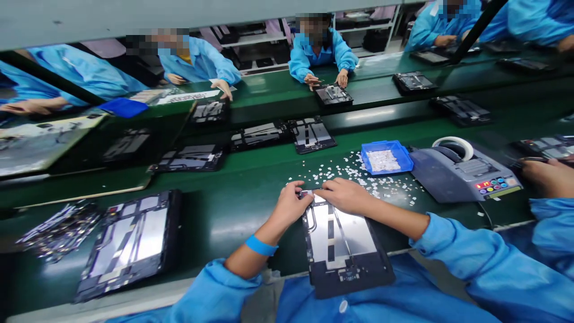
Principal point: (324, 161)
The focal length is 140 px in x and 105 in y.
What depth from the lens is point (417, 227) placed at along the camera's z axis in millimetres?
266

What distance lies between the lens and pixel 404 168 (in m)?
0.463

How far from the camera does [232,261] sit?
24.8cm

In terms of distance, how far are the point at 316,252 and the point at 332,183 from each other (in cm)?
19.6

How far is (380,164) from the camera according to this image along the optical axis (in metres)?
0.478

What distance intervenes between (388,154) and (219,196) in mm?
585

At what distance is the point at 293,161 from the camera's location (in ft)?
1.696

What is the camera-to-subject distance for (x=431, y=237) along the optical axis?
9.87 inches

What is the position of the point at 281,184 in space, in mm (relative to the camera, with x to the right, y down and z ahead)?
(-137, 98, 457)

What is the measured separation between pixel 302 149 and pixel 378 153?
0.278 m

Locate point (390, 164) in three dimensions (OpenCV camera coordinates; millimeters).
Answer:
(222, 14, 477)

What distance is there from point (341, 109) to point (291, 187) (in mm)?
564

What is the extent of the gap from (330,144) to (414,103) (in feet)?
1.690

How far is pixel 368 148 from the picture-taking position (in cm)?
51.0

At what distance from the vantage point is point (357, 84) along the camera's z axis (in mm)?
870

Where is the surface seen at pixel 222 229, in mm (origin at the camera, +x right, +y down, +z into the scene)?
(-280, 247, 392)

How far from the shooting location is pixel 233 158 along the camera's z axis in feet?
1.777

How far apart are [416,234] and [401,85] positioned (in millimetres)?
897
